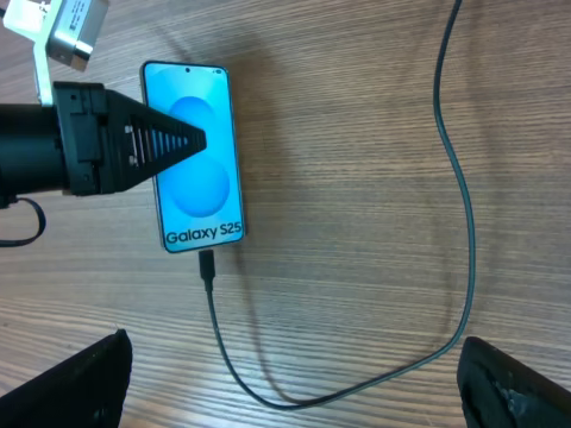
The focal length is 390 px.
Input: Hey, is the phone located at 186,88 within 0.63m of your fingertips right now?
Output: yes
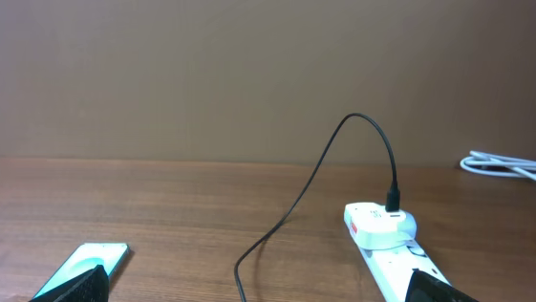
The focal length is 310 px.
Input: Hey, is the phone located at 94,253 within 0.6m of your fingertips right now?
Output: yes
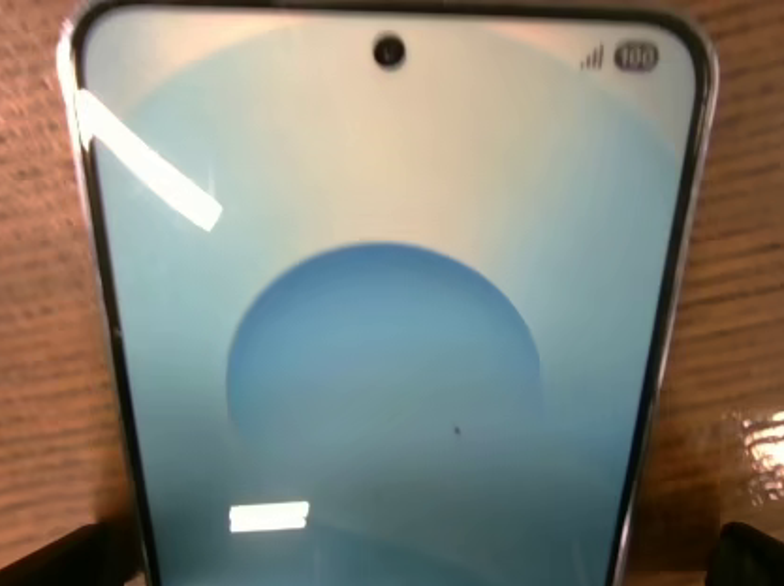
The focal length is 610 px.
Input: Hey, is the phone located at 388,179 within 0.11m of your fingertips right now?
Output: yes
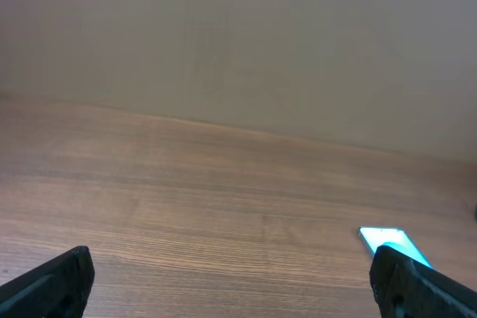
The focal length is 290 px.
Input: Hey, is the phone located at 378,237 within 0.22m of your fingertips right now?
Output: no
